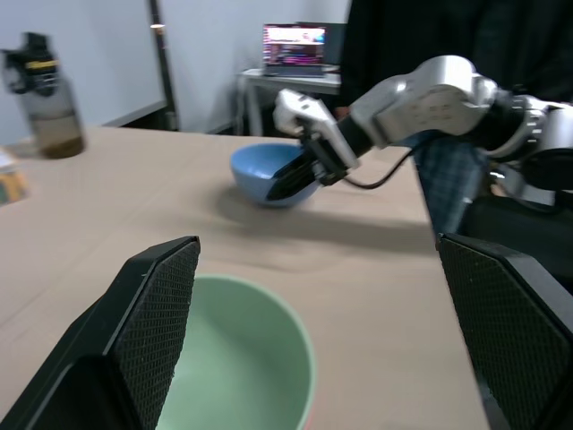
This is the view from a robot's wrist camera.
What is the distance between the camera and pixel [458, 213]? approximately 94.2 cm
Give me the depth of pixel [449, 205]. approximately 94.0 cm
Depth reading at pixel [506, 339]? approximately 7.2 cm
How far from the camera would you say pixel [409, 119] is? approximately 34.9 cm
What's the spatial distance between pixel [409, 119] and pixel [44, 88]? approximately 61.0 cm
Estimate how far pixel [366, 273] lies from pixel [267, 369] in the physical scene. approximately 16.2 cm
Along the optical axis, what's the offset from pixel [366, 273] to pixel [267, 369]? approximately -12.4 cm
